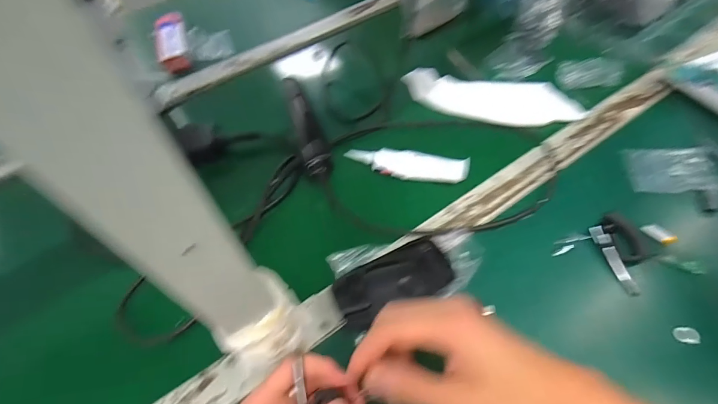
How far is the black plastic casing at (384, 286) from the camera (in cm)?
35.8
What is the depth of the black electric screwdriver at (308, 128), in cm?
48.0
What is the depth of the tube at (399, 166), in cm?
45.5
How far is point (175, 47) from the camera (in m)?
0.618
